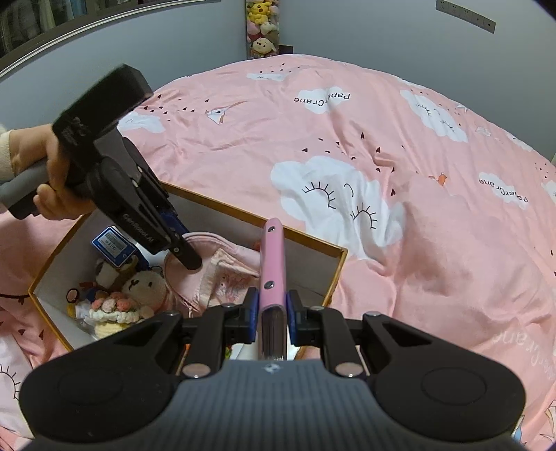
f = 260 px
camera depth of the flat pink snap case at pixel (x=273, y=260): 0.15 m.
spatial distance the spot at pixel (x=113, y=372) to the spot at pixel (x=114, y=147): 0.20 m.
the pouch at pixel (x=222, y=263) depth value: 0.25 m.
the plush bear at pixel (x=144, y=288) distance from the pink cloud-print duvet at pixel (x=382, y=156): 0.46 m.
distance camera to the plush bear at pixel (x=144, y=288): 0.27 m.
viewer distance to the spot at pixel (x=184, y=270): 0.26 m.
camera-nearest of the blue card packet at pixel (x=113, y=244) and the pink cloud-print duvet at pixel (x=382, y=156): The blue card packet.
